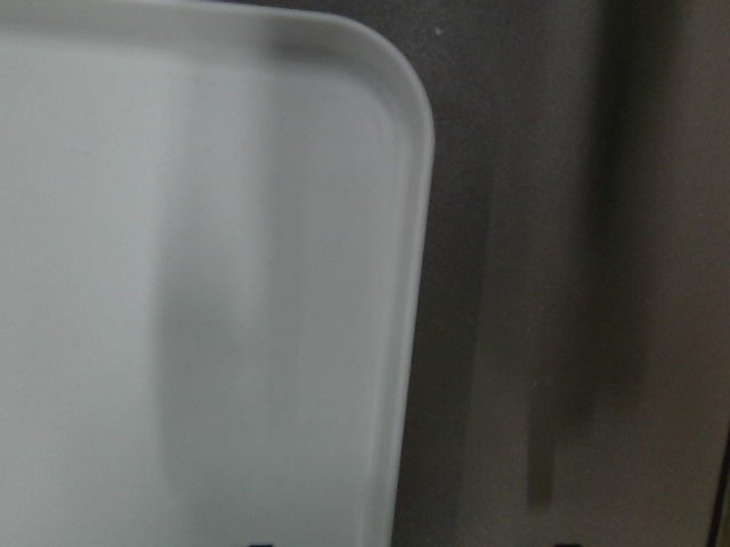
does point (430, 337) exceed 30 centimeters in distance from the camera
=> no
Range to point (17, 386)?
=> Depth: 16.2 centimeters.
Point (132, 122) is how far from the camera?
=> 16.0 centimeters.
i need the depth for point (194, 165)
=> 16.0 centimeters, roughly.
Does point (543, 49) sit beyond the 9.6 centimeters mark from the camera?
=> yes
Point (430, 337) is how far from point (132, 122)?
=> Somewhere around 11.2 centimeters.
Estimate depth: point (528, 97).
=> 15.9 centimeters, roughly.
